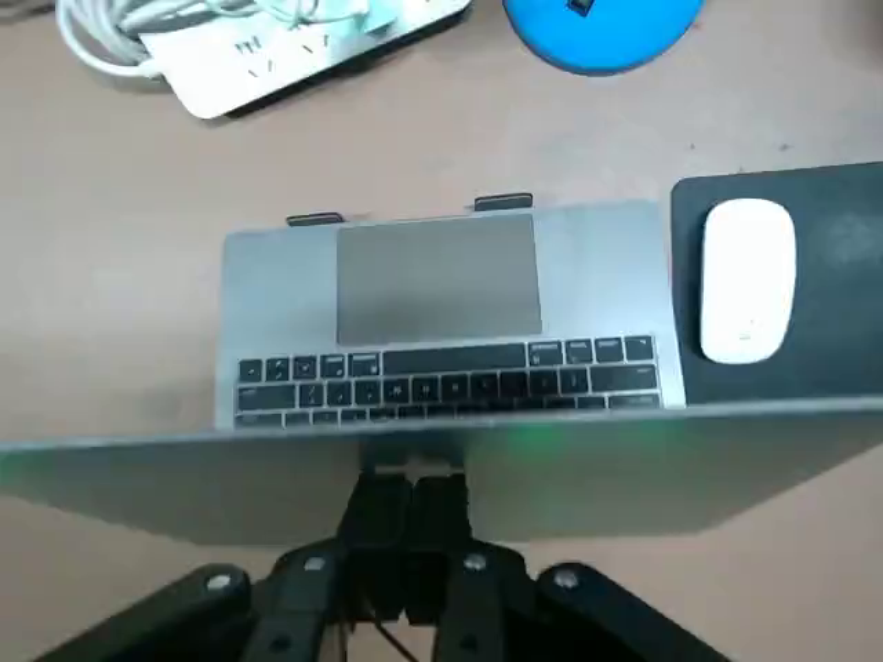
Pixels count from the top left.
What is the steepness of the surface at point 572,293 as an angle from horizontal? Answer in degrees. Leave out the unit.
17
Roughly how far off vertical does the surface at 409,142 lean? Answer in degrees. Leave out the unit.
90
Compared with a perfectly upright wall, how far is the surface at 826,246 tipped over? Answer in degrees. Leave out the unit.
90
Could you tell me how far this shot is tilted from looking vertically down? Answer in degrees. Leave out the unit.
10
